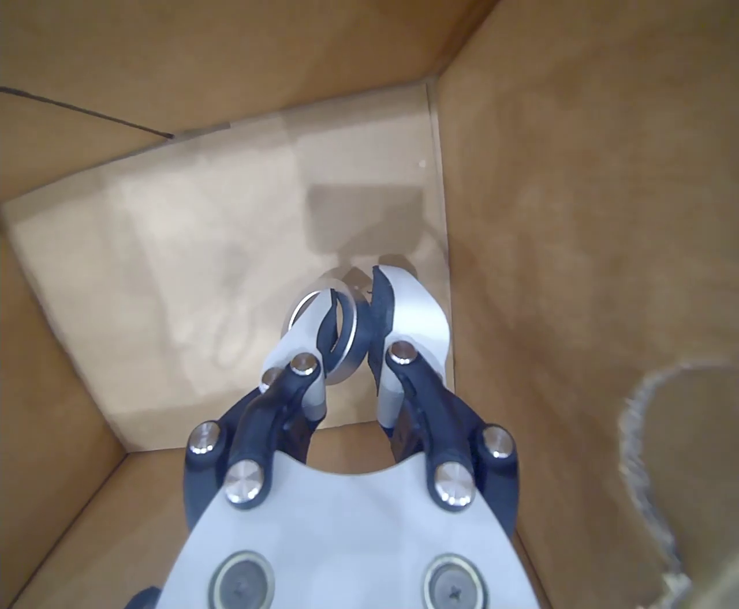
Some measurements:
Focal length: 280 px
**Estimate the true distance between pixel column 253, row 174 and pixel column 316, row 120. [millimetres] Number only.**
47

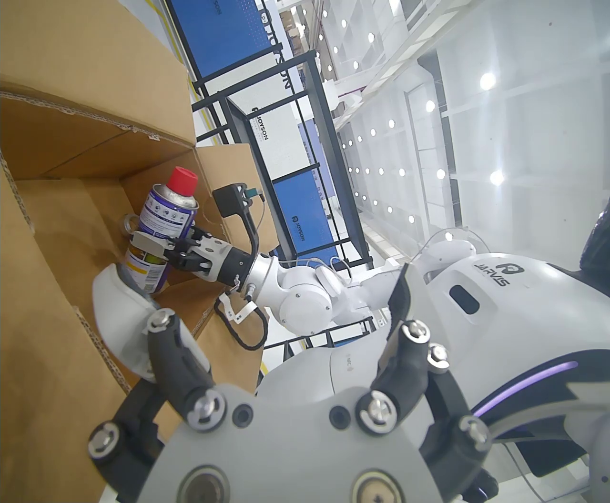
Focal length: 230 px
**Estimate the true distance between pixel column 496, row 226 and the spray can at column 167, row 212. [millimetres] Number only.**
5978

